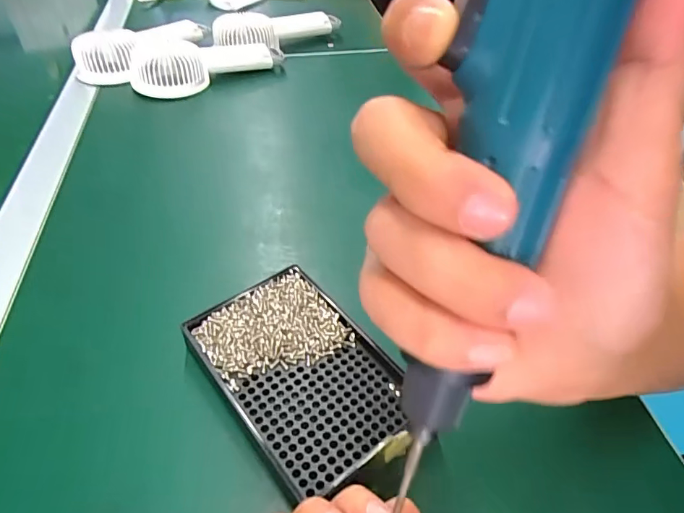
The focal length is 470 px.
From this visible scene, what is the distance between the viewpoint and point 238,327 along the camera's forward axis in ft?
0.976

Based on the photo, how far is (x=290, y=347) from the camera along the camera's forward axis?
291mm

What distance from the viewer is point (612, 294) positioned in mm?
130

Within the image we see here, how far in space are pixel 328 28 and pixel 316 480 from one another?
0.599 m

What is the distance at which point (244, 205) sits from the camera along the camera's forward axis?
1.354 ft

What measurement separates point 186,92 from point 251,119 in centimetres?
10.0

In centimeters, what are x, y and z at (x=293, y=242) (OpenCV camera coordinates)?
(-3.9, -1.1, 38.2)

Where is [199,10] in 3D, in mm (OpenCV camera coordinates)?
(-227, -391, 746)

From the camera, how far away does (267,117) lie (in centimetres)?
52.3

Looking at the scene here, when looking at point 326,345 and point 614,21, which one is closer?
point 614,21

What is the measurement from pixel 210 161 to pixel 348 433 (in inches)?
11.75

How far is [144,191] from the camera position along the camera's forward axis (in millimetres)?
424

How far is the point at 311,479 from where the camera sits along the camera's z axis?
239 mm

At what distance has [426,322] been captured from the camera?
0.406 feet

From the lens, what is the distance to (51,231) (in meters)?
0.380

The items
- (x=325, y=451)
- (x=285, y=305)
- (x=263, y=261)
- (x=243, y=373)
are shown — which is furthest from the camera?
(x=263, y=261)

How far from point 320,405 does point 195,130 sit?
1.106ft

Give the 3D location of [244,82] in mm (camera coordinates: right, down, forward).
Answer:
(-121, -216, 581)

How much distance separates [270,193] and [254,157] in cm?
6.1

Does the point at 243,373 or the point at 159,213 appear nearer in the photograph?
the point at 243,373

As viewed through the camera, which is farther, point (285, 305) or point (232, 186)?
point (232, 186)

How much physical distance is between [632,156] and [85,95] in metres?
0.603

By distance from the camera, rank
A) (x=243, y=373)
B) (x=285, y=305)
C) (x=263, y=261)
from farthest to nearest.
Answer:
(x=263, y=261) > (x=285, y=305) > (x=243, y=373)
